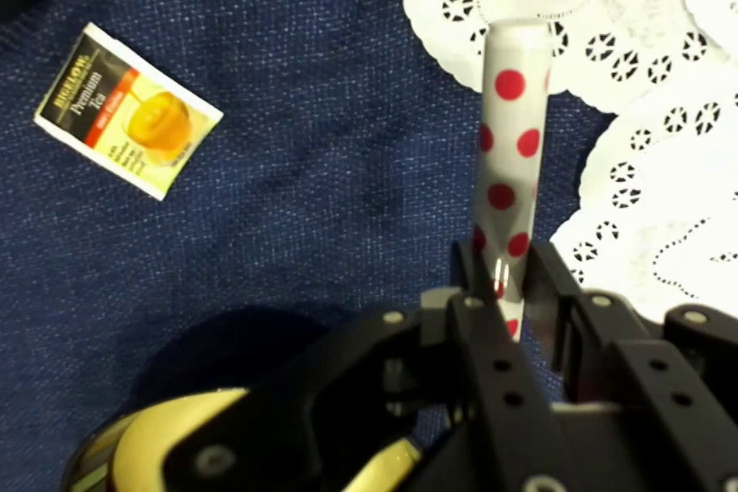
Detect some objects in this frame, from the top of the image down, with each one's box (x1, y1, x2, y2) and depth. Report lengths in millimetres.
- tea bag packet: [35, 24, 223, 200]; 247 mm
- yellow black container: [59, 389, 420, 492]; 299 mm

